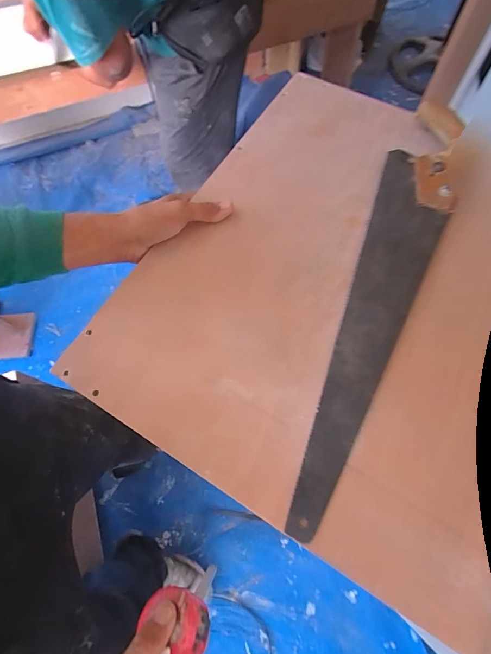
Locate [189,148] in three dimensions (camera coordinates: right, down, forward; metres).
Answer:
(-0.153, -0.489, 0.946)

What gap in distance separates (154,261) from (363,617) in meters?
1.13

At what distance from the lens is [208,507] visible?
1.07 metres

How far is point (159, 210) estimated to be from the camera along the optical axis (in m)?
0.41

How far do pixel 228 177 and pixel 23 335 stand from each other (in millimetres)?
1158

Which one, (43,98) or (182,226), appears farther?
(43,98)

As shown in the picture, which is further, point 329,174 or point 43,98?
point 43,98

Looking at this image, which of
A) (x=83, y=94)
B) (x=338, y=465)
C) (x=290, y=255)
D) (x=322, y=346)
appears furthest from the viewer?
(x=83, y=94)

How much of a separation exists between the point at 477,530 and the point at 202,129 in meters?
0.98

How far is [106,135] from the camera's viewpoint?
65.22 inches

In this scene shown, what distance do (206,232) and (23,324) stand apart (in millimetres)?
1150

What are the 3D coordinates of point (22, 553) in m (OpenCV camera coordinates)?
(-0.292, 0.298, 0.449)

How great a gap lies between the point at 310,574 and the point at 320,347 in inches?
36.76

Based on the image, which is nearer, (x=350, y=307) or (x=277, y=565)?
(x=350, y=307)

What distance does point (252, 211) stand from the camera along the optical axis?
17.48 inches

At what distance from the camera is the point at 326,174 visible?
46.6cm

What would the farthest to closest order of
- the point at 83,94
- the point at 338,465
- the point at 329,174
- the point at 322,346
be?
1. the point at 83,94
2. the point at 329,174
3. the point at 322,346
4. the point at 338,465

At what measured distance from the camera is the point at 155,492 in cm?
109.5

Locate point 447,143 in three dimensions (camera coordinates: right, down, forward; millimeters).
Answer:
(252, -228, 433)

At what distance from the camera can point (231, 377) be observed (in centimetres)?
37.0

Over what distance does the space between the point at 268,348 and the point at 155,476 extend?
3.011 feet

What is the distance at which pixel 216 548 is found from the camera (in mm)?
1029

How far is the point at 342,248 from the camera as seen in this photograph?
1.379 ft
